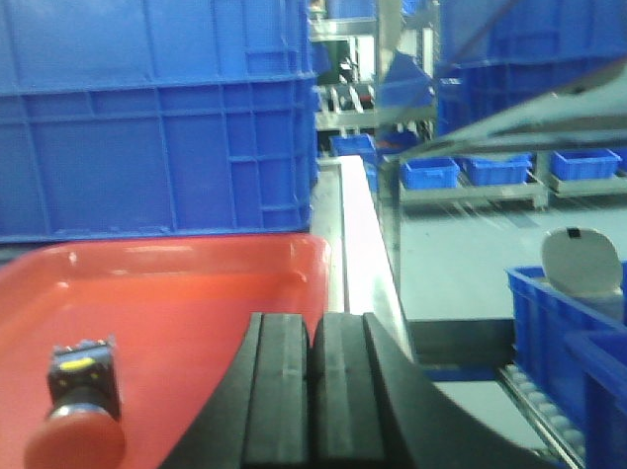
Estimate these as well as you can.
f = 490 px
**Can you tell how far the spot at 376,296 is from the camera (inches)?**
Around 13.3 inches.

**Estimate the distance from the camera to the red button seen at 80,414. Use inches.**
Around 8.3 inches.

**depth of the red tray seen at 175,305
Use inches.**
Around 14.9 inches.

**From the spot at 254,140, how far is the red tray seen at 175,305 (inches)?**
Around 7.4 inches.

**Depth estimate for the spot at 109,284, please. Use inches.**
Around 16.6 inches.

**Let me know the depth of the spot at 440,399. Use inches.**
Around 3.2 inches.

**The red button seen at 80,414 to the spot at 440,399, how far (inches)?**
Around 7.3 inches.

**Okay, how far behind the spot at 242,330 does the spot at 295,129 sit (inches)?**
Around 6.0 inches.

